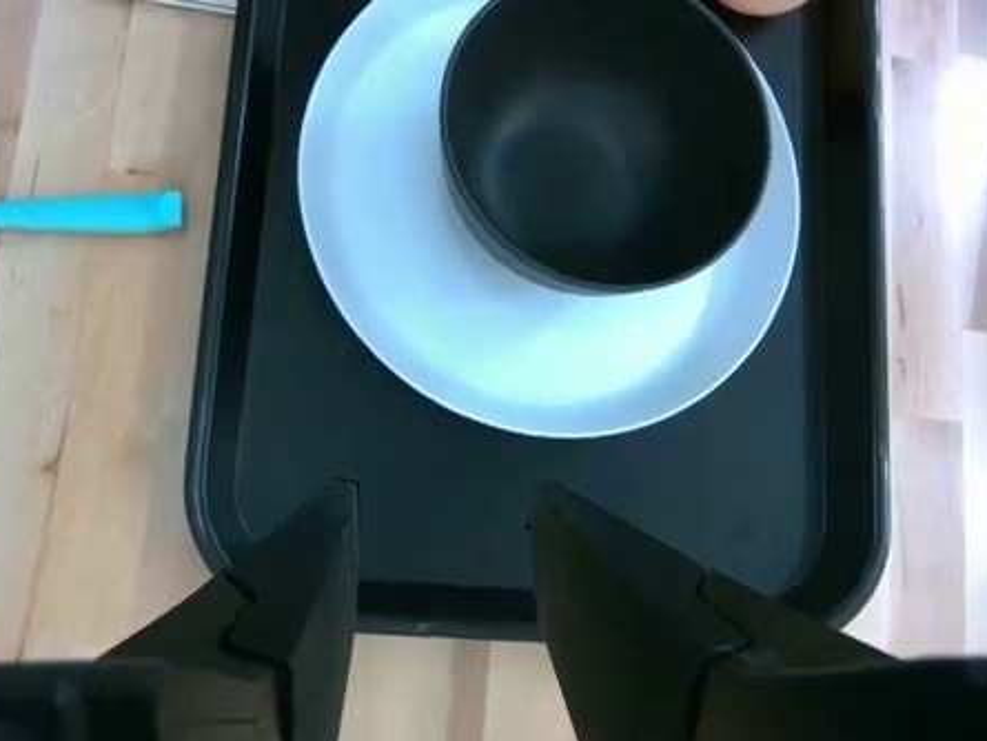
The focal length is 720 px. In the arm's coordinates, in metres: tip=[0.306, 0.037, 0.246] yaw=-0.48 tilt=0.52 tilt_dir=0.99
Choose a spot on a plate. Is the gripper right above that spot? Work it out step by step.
Plate: at (544, 362)
Spot straight below the gripper: (384, 512)
Gap right in the picture: about 0.082 m
Gap up in the picture: about 0.076 m
Picture right, in the arm's axes = (cos(yaw), sin(yaw)) = (cos(-0.48), sin(-0.48)) = (0.887, -0.462)
Picture up, in the arm's axes = (-sin(yaw), cos(yaw)) = (0.462, 0.887)
Move = gap right * picture right + gap up * picture up = 0.082 * (0.887, -0.462) + 0.076 * (0.462, 0.887) = (0.108, 0.030) m
Target = tip + move = (0.306, 0.037) + (0.108, 0.030) = (0.414, 0.067) m
Distance to move = sqrt(0.108^2 + 0.030^2) = 0.112 m
Lined up (within 0.02 m)? 0.112 >= 0.02, so no
